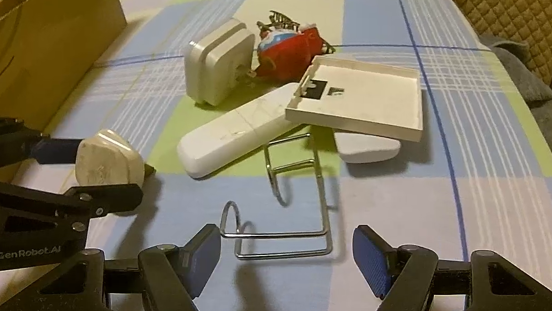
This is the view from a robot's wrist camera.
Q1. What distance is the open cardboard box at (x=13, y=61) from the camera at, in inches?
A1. 10.1

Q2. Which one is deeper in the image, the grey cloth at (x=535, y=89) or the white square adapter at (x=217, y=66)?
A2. grey cloth

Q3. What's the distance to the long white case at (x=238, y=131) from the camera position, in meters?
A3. 0.241

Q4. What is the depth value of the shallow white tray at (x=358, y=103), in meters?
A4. 0.237

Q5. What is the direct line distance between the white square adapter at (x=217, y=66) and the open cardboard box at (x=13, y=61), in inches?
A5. 8.9

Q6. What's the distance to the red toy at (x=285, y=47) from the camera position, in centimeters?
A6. 27.5

